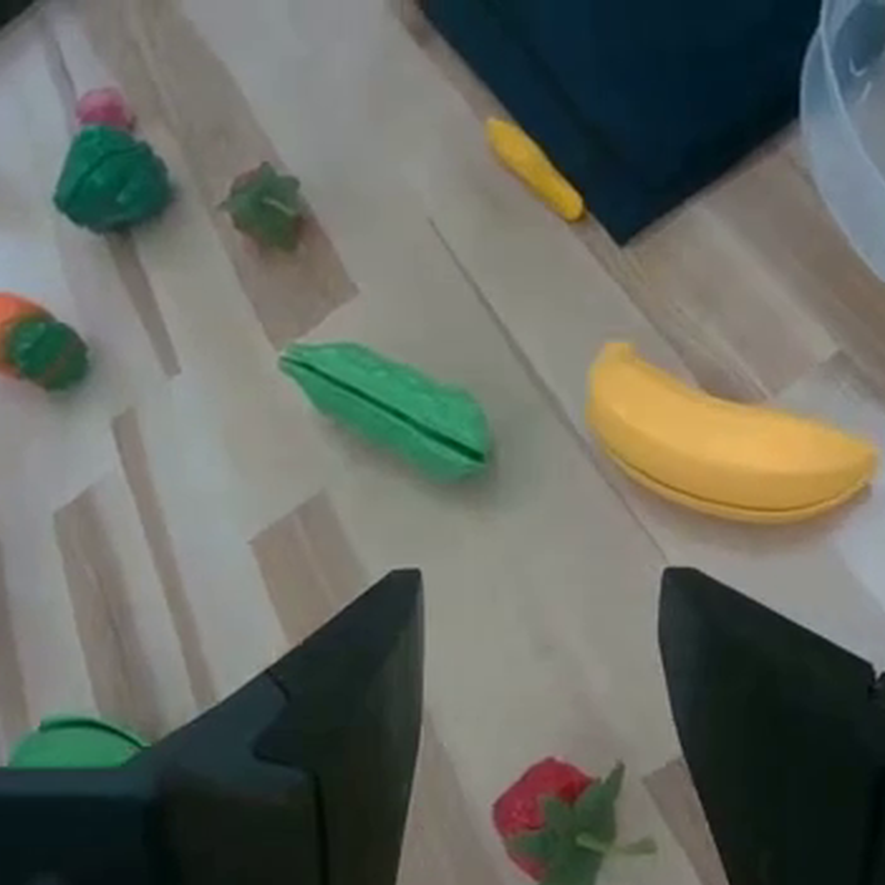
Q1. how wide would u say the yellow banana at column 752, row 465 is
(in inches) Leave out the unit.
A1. 1.3

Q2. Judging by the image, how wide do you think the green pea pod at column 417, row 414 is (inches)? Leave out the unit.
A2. 1.2

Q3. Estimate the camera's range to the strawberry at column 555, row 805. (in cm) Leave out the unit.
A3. 22.9

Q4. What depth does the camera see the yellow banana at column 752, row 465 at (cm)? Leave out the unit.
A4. 24.1

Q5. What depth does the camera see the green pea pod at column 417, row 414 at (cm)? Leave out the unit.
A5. 29.2

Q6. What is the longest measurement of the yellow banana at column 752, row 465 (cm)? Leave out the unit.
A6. 8.5

